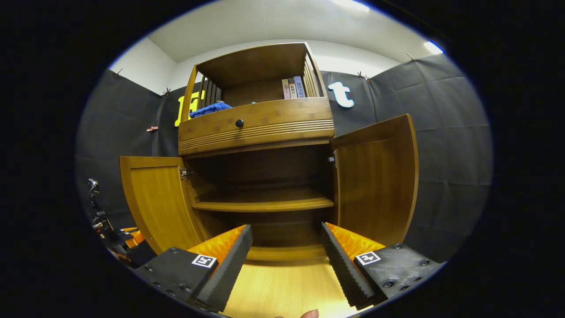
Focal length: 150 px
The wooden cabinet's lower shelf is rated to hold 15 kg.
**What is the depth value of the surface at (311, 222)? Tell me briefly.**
It's about 31.7 inches away.

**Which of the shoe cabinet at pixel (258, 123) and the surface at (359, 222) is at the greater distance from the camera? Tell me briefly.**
The shoe cabinet at pixel (258, 123) sits farther back.

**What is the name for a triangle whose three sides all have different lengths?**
Scalene triangle

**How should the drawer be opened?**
Grip its round dark knob and pull it straight out gently.

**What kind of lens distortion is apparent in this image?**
Fisheye (wide-angle) distortion

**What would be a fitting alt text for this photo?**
A two-jawed gripper faces a wooden cabinet with its doors wide open in a room with dark-covered walls.

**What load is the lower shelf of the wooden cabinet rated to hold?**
The lower shelf is rated to hold 15 kg.

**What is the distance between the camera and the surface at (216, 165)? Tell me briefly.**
Close to 29.1 inches.

